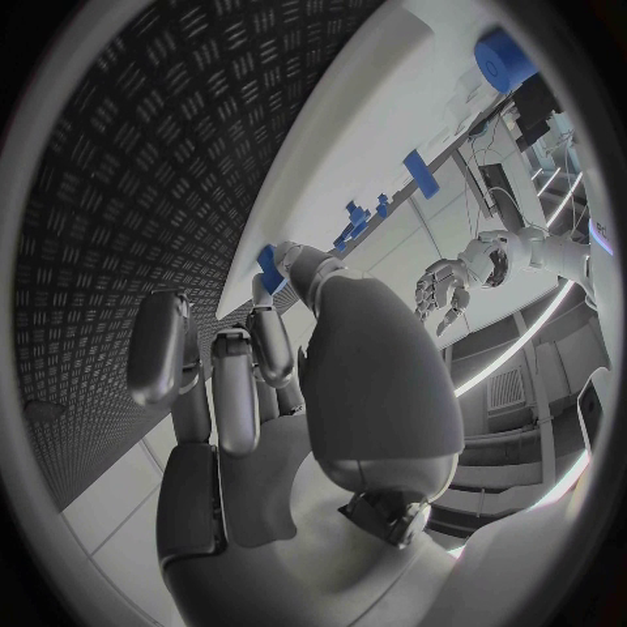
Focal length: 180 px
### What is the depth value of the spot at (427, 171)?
The spot at (427, 171) sits about 10.9 centimetres away.

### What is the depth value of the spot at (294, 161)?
The spot at (294, 161) sits about 6.4 centimetres away.

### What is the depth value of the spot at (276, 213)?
The spot at (276, 213) sits about 8.6 centimetres away.

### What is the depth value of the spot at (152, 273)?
The spot at (152, 273) sits about 5.9 centimetres away.

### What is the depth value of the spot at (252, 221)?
The spot at (252, 221) sits about 8.7 centimetres away.

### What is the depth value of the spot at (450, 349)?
The spot at (450, 349) sits about 279.0 centimetres away.

